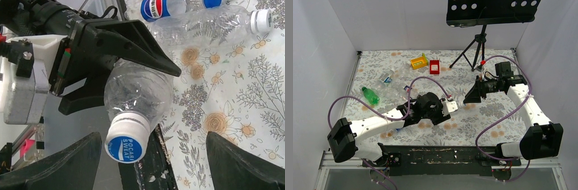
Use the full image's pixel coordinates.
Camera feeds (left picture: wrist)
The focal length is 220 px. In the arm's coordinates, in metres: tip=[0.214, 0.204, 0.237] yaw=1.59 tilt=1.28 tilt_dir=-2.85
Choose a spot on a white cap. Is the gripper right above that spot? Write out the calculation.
White cap: pixel (262, 20)
Spot straight below the gripper: (259, 158)
Offset right in the picture ≈ 0.042 m
Offset up in the picture ≈ 0.177 m
Picture right, in the arm's axes = (cos(yaw), sin(yaw)) = (cos(1.59), sin(1.59)) = (-0.019, 1.000)
Picture up, in the arm's axes = (-sin(yaw), cos(yaw)) = (-1.000, -0.019)
Move = offset right × picture right + offset up × picture up = 0.042 × (-0.019, 1.000) + 0.177 × (-1.000, -0.019) = (-0.178, 0.039) m
New position = tip + move = (0.214, 0.204) + (-0.178, 0.039) = (0.036, 0.243) m
Length of the move = √((-0.178)² + 0.039²) = 0.182 m
Lined up (within 0.02 m)? 0.182 ≥ 0.02, so no
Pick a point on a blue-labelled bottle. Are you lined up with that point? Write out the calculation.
Blue-labelled bottle: pixel (164, 5)
Spot straight below the gripper: (259, 158)
Offset right in the picture ≈ -0.117 m
Offset up in the picture ≈ 0.288 m
Picture right, in the arm's axes = (cos(yaw), sin(yaw)) = (cos(1.59), sin(1.59)) = (-0.019, 1.000)
Picture up, in the arm's axes = (-sin(yaw), cos(yaw)) = (-1.000, -0.019)
Move = offset right × picture right + offset up × picture up = -0.117 × (-0.019, 1.000) + 0.288 × (-1.000, -0.019) = (-0.286, -0.122) m
New position = tip + move = (0.214, 0.204) + (-0.286, -0.122) = (-0.072, 0.082) m
Length of the move = √((-0.286)² + (-0.122)²) = 0.311 m
Lined up (within 0.02 m)? 0.311 ≥ 0.02, so no
